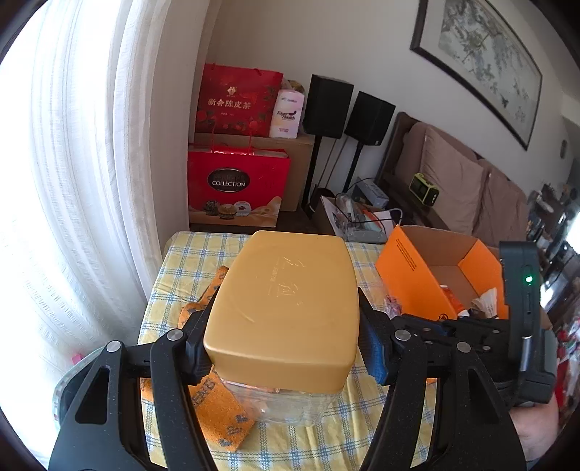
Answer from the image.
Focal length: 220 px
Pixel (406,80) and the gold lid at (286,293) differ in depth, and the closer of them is the gold lid at (286,293).
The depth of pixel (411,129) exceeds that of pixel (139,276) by 588 mm.
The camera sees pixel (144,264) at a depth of 314 mm.
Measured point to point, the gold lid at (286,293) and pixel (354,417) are 204 mm apart.
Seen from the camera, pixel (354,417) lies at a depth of 172 mm.
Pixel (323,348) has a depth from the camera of 69 mm.
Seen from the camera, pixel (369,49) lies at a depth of 735 mm.
